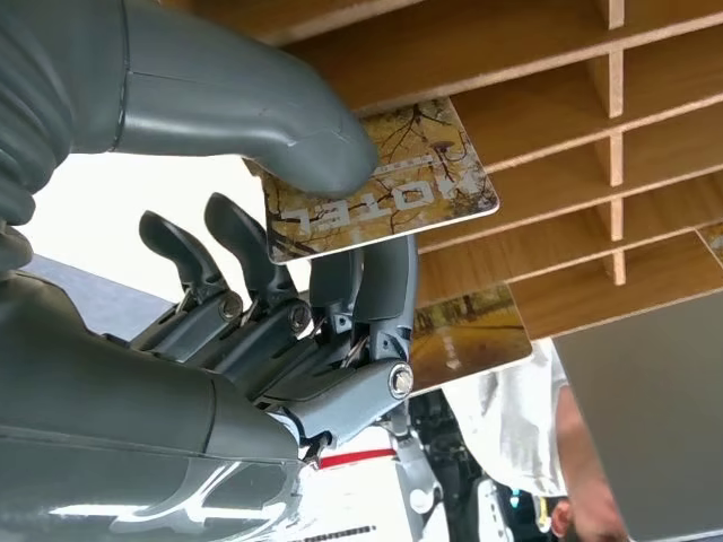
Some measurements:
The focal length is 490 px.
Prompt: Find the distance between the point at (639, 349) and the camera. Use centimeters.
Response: 30.0 centimeters

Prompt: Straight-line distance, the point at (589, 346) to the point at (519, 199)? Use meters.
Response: 0.197 meters

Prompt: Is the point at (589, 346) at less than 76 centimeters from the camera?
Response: Yes

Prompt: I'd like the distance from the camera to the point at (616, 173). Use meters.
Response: 0.141 meters

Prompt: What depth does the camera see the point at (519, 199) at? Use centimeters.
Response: 15.6 centimeters

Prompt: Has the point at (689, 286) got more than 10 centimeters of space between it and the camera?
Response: Yes

